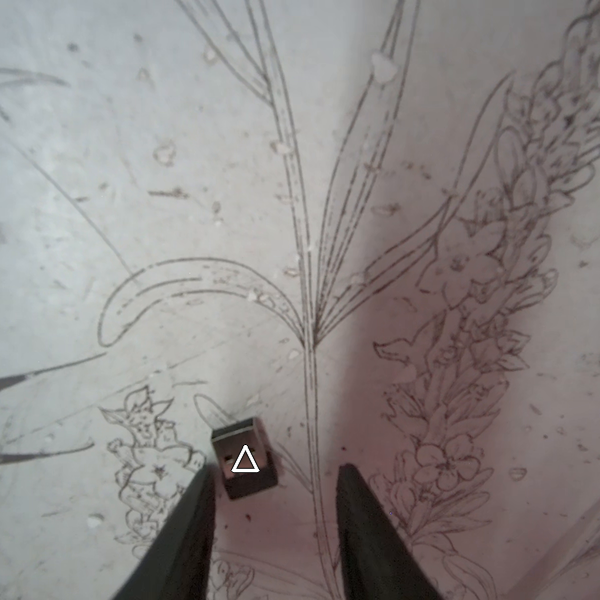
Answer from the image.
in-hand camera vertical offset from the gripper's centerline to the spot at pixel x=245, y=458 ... Up by 0.9 cm.
